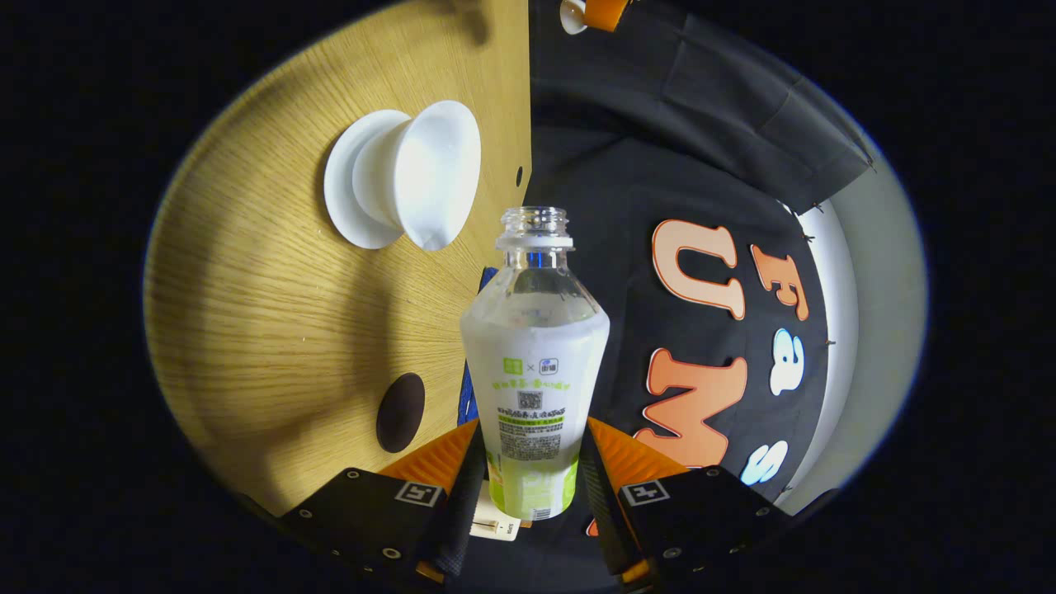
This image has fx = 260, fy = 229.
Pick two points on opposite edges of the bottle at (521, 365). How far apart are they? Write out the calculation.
Actual span ≈ 5.1 cm
Edges: (471, 374), (604, 351)
Apparent span = sqrt((604 - 471)^2 + (374 - 351)^2) = 135 px
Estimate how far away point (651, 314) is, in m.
0.58
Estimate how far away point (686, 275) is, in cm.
61.2
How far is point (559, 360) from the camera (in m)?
0.09
